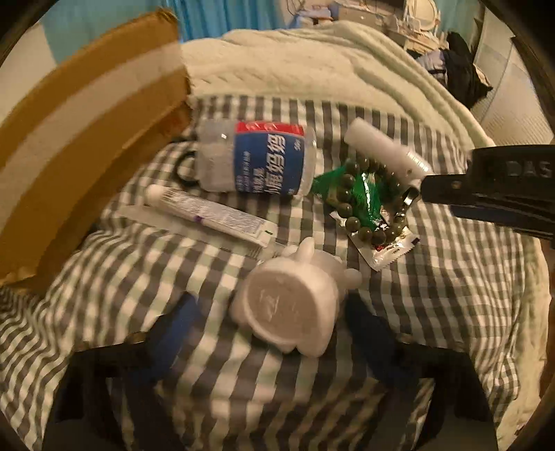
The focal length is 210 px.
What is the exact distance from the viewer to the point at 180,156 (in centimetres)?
19.2

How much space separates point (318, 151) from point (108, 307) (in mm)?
227

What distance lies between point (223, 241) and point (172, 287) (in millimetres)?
51

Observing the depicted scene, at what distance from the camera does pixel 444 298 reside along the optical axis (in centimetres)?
12.9

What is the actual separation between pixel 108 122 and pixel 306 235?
187mm

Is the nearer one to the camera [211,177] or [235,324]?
[235,324]

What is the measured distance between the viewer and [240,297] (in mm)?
107

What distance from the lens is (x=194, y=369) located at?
0.302ft

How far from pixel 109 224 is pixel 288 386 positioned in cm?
20.3

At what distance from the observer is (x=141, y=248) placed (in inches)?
5.51

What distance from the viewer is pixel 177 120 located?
0.187 meters

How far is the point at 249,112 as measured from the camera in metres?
0.203

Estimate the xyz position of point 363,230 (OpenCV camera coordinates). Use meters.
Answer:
(0.072, -0.004, 0.157)

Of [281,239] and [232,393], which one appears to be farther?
[281,239]

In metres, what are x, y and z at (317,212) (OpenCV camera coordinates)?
(0.037, -0.019, 0.169)

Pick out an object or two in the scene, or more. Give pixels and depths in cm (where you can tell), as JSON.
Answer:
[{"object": "toothpaste tube", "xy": [207, 211], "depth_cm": 15.7}, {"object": "checked cloth", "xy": [433, 295], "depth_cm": 13.4}, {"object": "water bottle", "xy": [256, 160]}, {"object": "white figurine", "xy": [291, 305], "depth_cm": 9.3}, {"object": "cardboard box", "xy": [86, 138]}]

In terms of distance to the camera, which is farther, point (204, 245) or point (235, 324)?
point (204, 245)

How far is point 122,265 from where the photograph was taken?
12.8cm
